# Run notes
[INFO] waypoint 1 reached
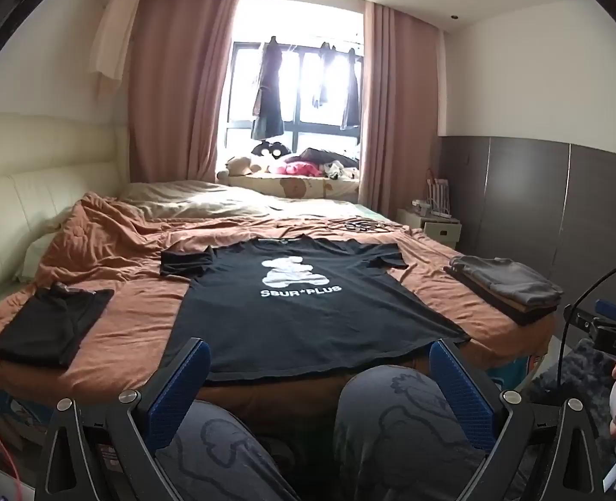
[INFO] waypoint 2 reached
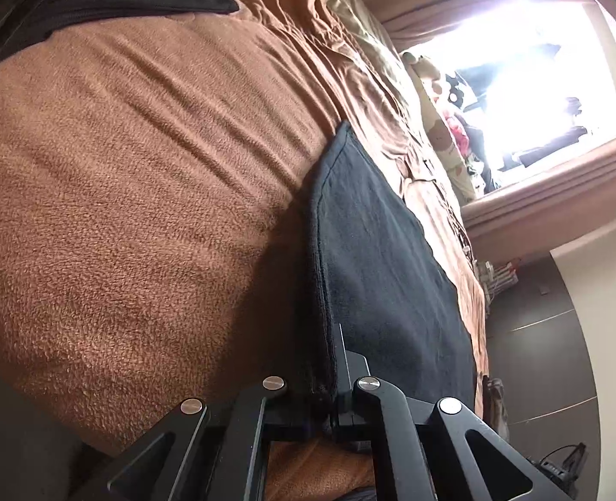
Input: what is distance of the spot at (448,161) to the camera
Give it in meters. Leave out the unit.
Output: 1.56
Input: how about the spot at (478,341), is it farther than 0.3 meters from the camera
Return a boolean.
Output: True
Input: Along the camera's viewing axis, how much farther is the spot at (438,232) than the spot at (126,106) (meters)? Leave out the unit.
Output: 0.53
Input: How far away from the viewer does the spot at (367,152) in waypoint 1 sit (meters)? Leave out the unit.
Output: 1.90
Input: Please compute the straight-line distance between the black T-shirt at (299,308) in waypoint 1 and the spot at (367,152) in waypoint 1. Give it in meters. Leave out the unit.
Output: 1.68
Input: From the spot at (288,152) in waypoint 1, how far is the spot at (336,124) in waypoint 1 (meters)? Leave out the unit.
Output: 0.66
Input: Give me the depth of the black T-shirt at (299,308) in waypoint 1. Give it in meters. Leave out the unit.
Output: 0.55
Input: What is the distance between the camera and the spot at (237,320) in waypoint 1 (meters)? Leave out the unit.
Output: 0.49
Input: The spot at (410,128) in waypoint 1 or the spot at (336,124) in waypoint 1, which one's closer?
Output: spot at (410,128) in waypoint 1
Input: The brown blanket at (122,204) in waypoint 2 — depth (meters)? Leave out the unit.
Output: 0.09
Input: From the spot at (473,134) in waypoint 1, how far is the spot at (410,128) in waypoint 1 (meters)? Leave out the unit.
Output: 0.53
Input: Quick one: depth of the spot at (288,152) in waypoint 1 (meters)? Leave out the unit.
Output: 2.48
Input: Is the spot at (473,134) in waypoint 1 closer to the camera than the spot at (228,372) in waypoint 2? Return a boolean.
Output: False
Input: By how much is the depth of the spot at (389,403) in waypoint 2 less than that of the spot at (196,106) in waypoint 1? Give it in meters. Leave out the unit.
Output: 1.51
